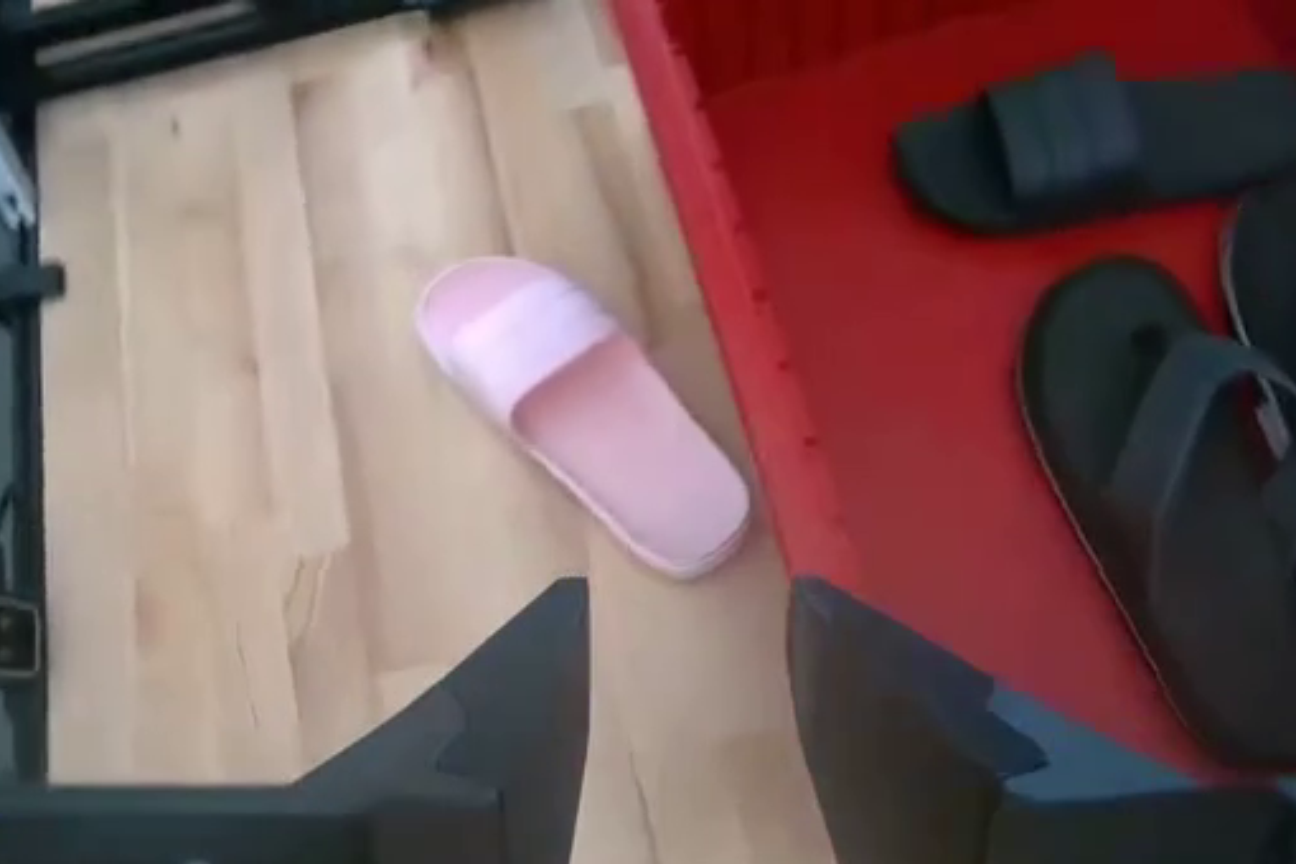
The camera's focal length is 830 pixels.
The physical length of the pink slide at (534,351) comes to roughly 25 centimeters.
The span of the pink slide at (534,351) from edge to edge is 9 centimeters.
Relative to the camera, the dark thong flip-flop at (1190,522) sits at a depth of 43 centimeters.
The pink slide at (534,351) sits 47 centimeters from the camera.
